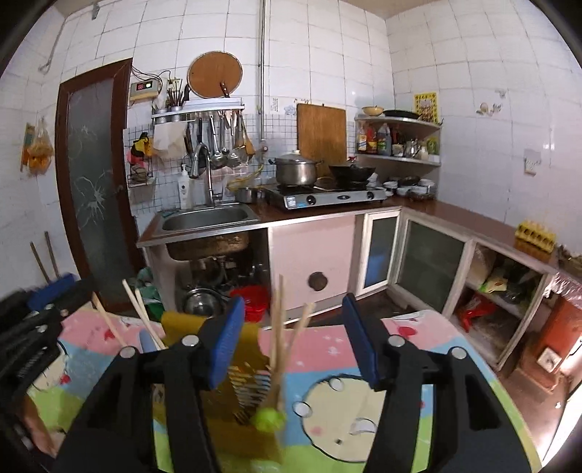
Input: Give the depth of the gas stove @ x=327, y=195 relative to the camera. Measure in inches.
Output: It's roughly 47.0in from the lens.
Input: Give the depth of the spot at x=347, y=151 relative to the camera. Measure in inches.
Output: It's roughly 68.0in from the lens.
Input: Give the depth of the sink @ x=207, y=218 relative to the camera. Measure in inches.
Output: It's roughly 44.1in from the lens.
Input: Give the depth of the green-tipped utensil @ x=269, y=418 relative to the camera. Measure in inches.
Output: It's roughly 4.4in from the lens.
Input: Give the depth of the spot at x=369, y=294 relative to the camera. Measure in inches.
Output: It's roughly 59.9in from the lens.
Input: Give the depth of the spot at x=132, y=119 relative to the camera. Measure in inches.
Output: It's roughly 40.2in from the lens.
